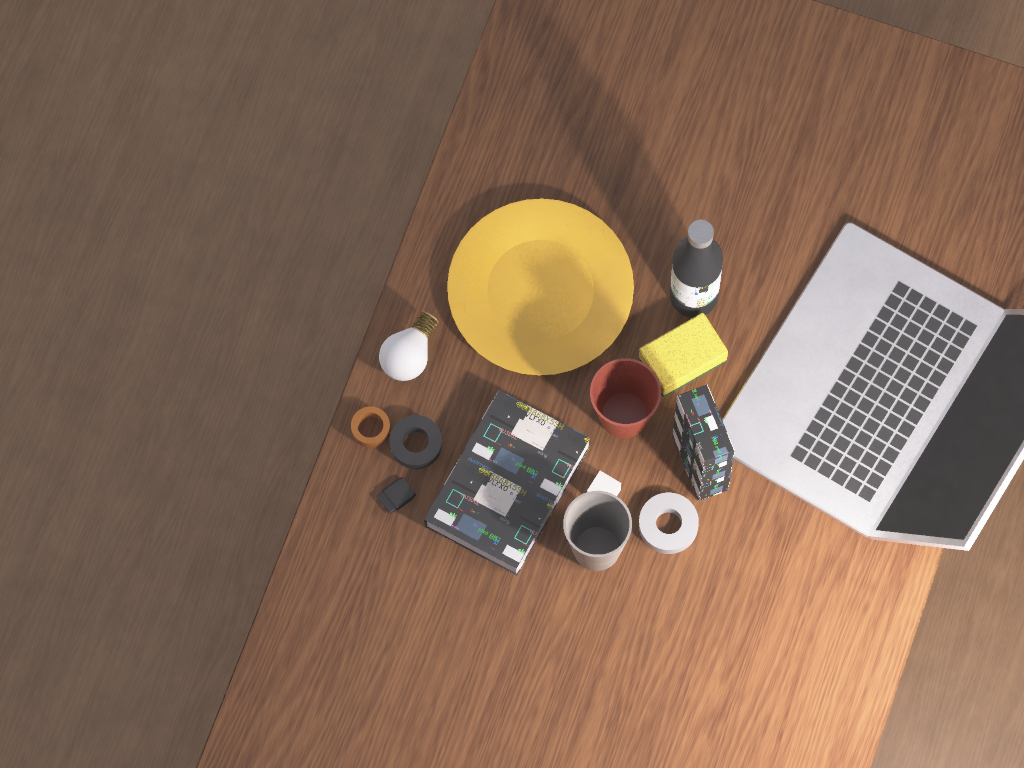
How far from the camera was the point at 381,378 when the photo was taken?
4.244 metres

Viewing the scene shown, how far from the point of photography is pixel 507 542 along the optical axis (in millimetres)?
4143

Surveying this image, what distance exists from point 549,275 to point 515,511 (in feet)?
1.032

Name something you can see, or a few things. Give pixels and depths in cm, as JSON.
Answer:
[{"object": "book", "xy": [507, 482], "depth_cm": 416.5}, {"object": "bottle", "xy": [696, 271], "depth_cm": 411.4}]

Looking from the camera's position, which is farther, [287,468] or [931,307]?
[287,468]

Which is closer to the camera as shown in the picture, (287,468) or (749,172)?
(749,172)

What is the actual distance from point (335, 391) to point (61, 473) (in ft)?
1.321

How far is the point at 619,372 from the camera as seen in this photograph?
13.698 feet

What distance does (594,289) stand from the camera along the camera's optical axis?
4.269 m

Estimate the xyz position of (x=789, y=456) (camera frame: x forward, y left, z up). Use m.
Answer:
(4.194, -0.337, -0.088)

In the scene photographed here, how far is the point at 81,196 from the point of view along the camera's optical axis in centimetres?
499.4

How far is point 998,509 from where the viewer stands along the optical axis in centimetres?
483.6

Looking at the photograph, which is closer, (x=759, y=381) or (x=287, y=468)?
(x=759, y=381)

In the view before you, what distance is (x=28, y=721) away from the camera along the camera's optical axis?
4767 mm

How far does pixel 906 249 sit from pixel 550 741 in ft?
2.492

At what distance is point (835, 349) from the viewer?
13.889 ft

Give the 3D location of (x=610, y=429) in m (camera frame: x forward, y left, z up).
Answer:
(4.178, -0.119, -0.055)

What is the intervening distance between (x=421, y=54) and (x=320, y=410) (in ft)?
1.838
